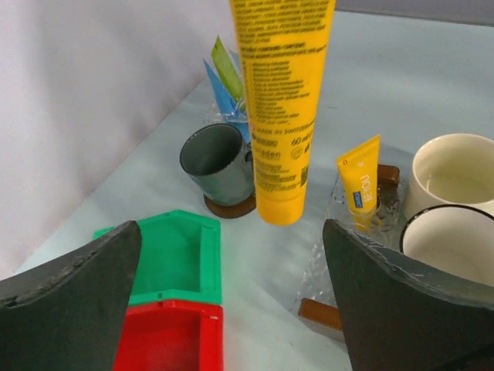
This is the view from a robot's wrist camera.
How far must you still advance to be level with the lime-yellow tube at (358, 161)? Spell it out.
one hundred thirty-eight millimetres
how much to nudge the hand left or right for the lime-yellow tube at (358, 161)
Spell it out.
one hundred nineteen millimetres to the right
